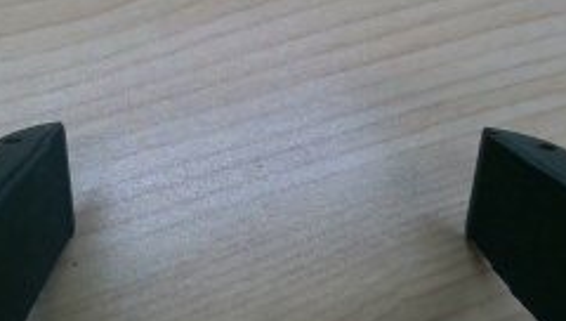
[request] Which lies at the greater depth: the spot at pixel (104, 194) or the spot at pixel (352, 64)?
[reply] the spot at pixel (352, 64)
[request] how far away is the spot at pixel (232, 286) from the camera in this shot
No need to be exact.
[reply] approximately 0.11 metres
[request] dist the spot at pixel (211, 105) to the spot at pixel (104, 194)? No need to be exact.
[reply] approximately 0.03 metres
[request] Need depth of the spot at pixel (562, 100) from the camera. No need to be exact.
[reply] approximately 0.13 metres
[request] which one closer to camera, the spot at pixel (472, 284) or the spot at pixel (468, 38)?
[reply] the spot at pixel (472, 284)
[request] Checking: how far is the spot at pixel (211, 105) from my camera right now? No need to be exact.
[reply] approximately 0.12 metres
